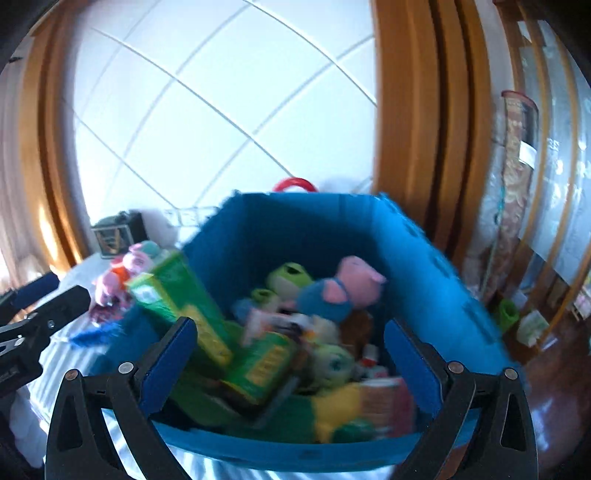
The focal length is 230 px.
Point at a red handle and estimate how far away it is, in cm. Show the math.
Pixel: (296, 184)
Edges: (275, 184), (313, 184)
Size in the image = 313 - 275 = 38 px
Actual size: about 12.3 cm
Distance from the camera = focal length * actual size / size in the image = 230 * 12.3 / 38 = 74.4 cm
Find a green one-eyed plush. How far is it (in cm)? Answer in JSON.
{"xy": [332, 364], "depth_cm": 28.3}
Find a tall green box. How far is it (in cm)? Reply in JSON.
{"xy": [177, 307], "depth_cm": 19.7}
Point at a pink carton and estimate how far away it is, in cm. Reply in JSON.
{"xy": [388, 401], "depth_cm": 21.8}
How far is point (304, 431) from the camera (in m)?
0.213
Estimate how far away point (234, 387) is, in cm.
18.9
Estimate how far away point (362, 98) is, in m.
0.647
